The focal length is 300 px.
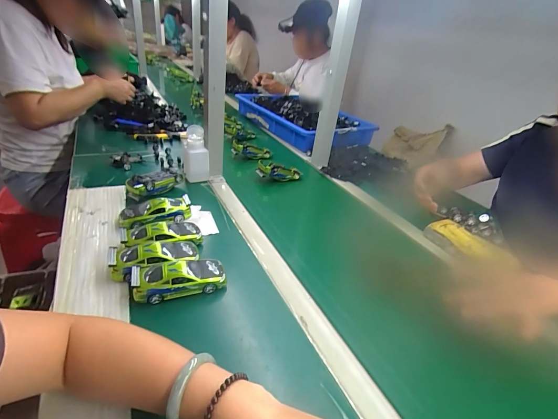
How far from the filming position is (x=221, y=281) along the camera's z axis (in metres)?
0.456

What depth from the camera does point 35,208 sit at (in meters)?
1.020

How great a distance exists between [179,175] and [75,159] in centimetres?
31.1

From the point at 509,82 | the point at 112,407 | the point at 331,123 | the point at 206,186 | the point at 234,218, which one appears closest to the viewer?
the point at 112,407

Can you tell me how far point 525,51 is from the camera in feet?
4.816

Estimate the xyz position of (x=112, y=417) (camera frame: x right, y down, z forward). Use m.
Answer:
(-0.165, 0.206, 0.298)

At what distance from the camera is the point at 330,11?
1.376 m

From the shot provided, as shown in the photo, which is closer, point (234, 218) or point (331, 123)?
point (234, 218)

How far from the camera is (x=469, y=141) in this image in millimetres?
1780

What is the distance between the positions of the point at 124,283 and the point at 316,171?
60.9 centimetres

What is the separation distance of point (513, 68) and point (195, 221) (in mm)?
1804

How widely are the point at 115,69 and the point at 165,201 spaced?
1121mm

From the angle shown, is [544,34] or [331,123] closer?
[331,123]

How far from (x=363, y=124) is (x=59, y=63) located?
1040mm

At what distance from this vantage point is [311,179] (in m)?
0.857

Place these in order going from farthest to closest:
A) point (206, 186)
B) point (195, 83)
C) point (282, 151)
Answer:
point (195, 83) > point (282, 151) > point (206, 186)

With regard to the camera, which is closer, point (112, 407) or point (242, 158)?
point (112, 407)

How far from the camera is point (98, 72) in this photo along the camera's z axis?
1279 millimetres

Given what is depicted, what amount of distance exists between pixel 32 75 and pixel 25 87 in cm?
4.2

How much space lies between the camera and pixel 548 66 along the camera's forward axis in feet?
4.867

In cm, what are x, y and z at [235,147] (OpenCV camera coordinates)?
(-13.1, -19.0, 91.0)

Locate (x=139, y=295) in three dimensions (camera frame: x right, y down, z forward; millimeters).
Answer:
(-191, 118, 412)

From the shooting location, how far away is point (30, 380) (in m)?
0.268
